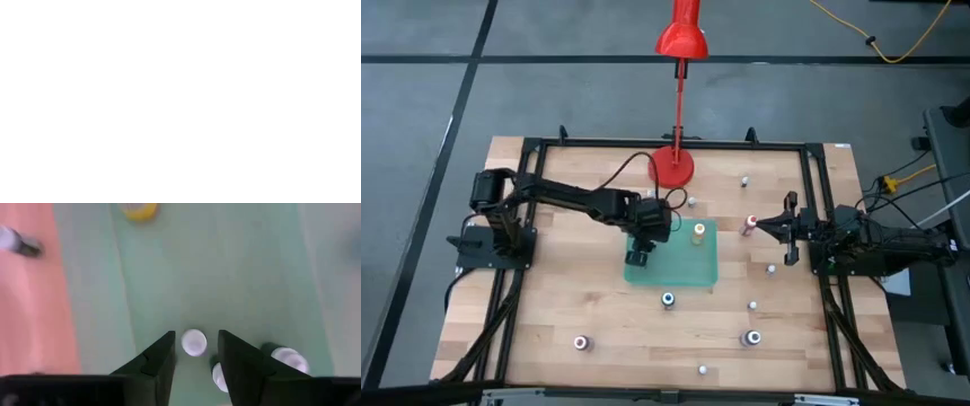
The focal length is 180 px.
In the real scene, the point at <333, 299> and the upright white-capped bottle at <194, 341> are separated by 0.127 m, point to point.
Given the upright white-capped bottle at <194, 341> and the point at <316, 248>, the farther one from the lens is the point at <316, 248>.
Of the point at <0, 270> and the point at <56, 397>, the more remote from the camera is the point at <0, 270>.
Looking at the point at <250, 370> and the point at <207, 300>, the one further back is the point at <207, 300>.
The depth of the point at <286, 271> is 0.161 m.
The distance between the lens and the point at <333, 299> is 0.156 m.
